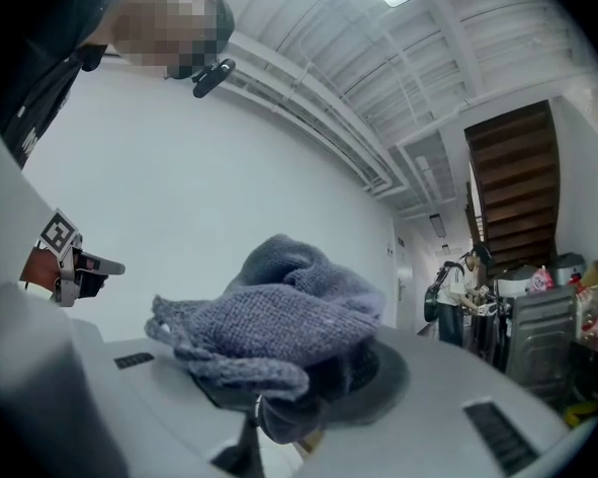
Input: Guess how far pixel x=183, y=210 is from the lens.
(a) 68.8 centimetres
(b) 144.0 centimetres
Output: a
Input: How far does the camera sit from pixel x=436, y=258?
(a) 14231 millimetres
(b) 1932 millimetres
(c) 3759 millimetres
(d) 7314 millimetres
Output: c
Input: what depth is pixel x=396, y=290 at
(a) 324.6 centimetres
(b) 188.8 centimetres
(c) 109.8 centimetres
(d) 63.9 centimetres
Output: b
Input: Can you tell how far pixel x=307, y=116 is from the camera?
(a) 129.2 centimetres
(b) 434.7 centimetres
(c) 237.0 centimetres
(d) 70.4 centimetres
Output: a
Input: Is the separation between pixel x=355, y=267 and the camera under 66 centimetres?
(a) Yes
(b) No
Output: b
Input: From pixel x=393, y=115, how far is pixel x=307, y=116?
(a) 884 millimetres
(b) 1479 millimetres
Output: a
